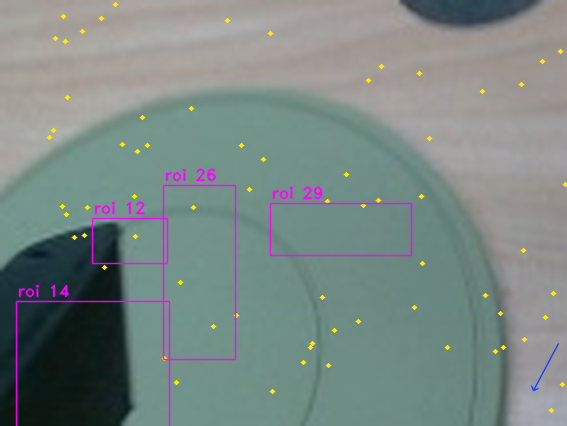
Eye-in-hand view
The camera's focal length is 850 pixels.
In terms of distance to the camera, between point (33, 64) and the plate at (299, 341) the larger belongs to point (33, 64).
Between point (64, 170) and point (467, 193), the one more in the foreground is point (467, 193).
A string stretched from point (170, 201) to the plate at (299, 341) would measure 5.7 centimeters.
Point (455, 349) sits 18.2 centimeters from the camera.
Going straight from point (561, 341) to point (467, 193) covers 4.3 centimeters.
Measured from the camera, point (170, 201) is 22.9 centimeters away.
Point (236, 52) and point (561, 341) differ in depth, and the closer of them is point (561, 341).
